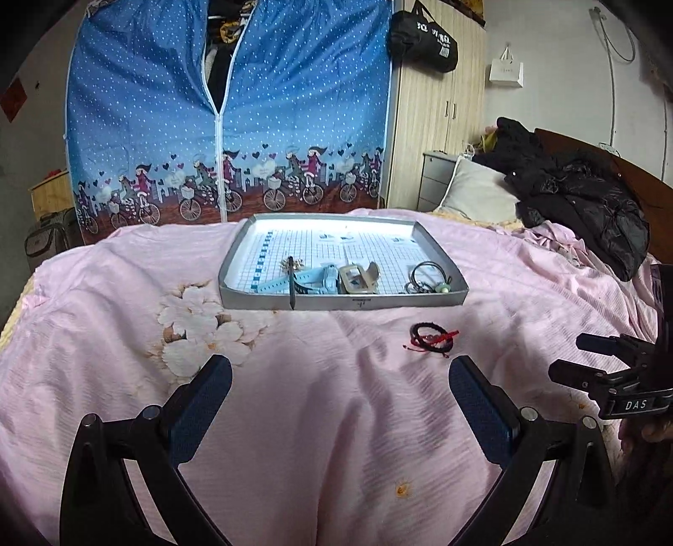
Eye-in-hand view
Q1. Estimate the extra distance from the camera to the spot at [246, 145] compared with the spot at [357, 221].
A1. roughly 33.9 cm

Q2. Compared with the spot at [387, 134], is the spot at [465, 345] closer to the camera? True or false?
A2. true

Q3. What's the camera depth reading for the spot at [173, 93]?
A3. roughly 63.1 cm

